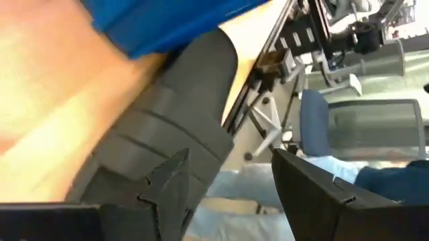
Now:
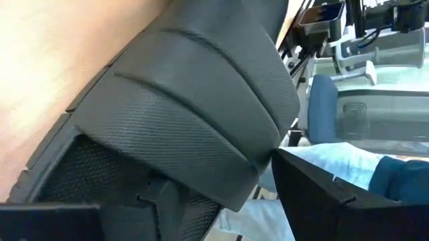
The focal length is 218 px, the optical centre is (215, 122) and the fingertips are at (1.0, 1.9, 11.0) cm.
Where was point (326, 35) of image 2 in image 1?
[278, 73]
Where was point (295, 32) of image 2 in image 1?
[256, 71]
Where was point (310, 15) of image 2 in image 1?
[266, 59]
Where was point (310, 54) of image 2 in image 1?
[265, 89]
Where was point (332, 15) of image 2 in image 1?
[280, 59]
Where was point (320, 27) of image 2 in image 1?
[272, 67]
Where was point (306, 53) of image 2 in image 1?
[262, 89]
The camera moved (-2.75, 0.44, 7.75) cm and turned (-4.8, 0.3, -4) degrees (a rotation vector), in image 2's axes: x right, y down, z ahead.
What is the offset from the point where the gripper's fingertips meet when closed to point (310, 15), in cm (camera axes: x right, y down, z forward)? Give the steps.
Same point in image 1: (266, 59)
Lens distortion: small
Without the rotation = (266, 59) rotated by (4.8, -0.3, 4) degrees = (271, 43)
Disparity in x = 271 - 310 = -39 px
Pixels from centre = 271 - 215 = 56 px
Depth = (focal length * move right - pixels from centre * move ahead) / disparity = (218 * (-2.75) - 56 * 7.75) / (-39) = (-599.5 - 434) / (-39) = -1033.5 / (-39) = 26.5 cm
Right of the camera ~ 11.6 cm
Down from the camera ~ -13.1 cm
From the fingertips = (right, down, depth) - fingertips = (11.6, -13.1, 26.5) - (1.0, 1.9, 11.0) = (10.6, -15.0, 15.5) cm
Between the fingers? no
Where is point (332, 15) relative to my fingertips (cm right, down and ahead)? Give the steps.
Same point in image 1: (280, 59)
Lens distortion: small
Without the rotation = (280, 59) rotated by (4.8, -0.3, 4) degrees = (286, 44)
Disparity in x = 286 - 332 = -46 px
Pixels from centre = 286 - 215 = 71 px
Depth = (focal length * move right - pixels from centre * move ahead) / disparity = (218 * (-2.75) - 71 * 7.75) / (-46) = (-599.5 - 550.25) / (-46) = -1149.75 / (-46) = 25.0 cm
Right of the camera ~ 13.5 cm
Down from the camera ~ -12.4 cm
From the fingertips = (right, down, depth) - fingertips = (13.5, -12.4, 25.0) - (1.0, 1.9, 11.0) = (12.5, -14.3, 14.0) cm
Between the fingers? no
